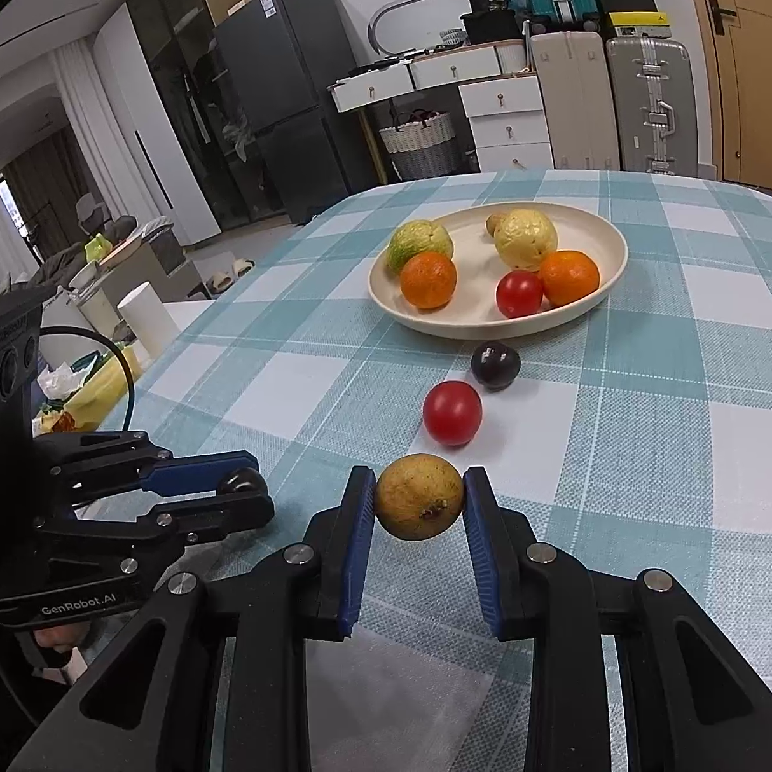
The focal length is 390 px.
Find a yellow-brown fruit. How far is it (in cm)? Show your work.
Position in the image: (420, 497)
Endpoints: (419, 453), (419, 540)
Size in the image = 540 - 453 = 87 px
Physical size ≈ 2.6 cm
Distance from the camera = focal length × physical size / size in the image = 390 × 2.6 / 87 = 11.7 cm
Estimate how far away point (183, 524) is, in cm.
13.0
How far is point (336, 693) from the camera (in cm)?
11.6
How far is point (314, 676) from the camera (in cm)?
12.2
